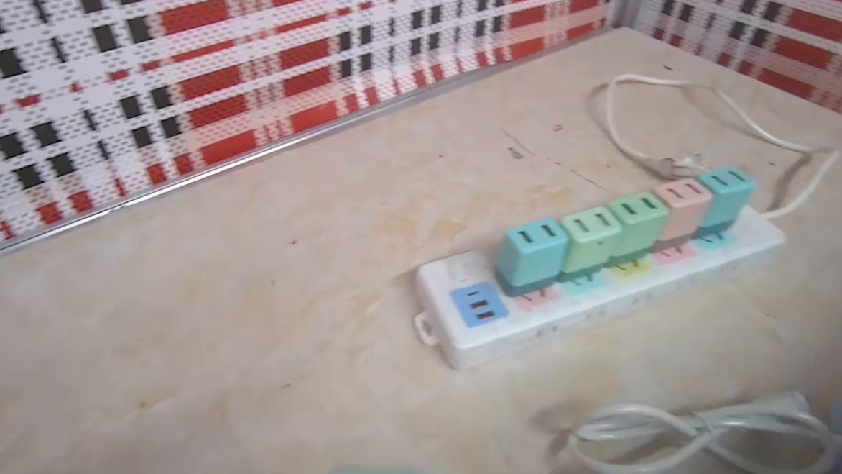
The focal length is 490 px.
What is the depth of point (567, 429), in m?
0.322
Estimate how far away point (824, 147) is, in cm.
53.2
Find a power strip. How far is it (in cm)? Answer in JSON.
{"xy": [480, 323], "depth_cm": 34.5}
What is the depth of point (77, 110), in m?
0.469
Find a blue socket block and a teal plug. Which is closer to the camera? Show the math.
Blue socket block: pixel (729, 182), depth: about 37.2 cm
Teal plug: pixel (537, 242), depth: about 33.5 cm
Comparison: 33.5 < 37.2
Answer: teal plug
